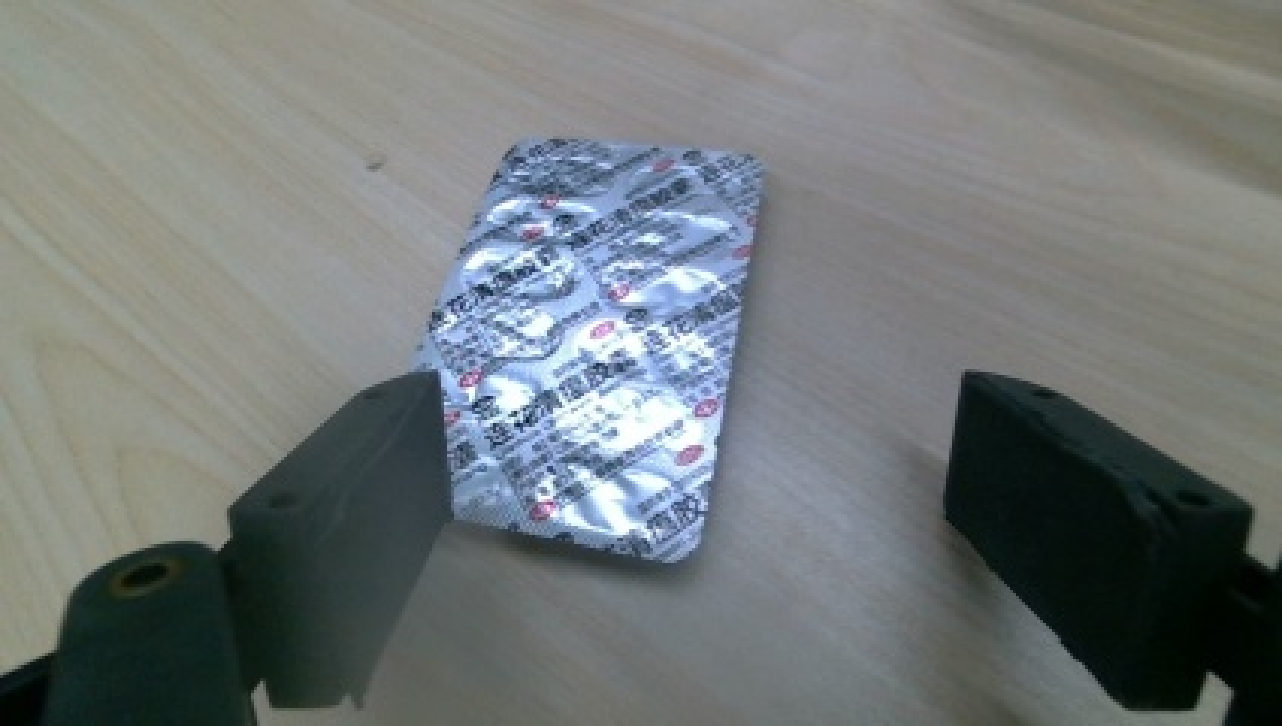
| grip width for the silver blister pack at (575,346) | 5.8 cm |
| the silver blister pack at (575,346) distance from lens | 12.1 cm |
